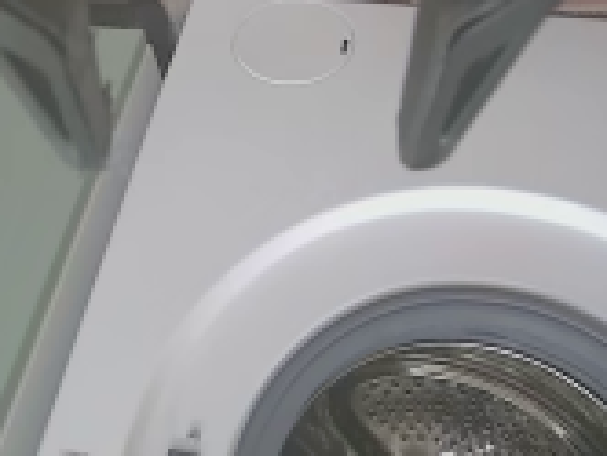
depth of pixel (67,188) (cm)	61.2
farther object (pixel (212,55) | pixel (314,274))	pixel (212,55)
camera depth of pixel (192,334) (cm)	54.1
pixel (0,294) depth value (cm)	56.0
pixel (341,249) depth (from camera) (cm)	58.9
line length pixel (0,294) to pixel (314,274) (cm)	24.3
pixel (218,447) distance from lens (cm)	50.6
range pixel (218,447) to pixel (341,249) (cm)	18.0
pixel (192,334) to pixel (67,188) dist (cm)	17.6
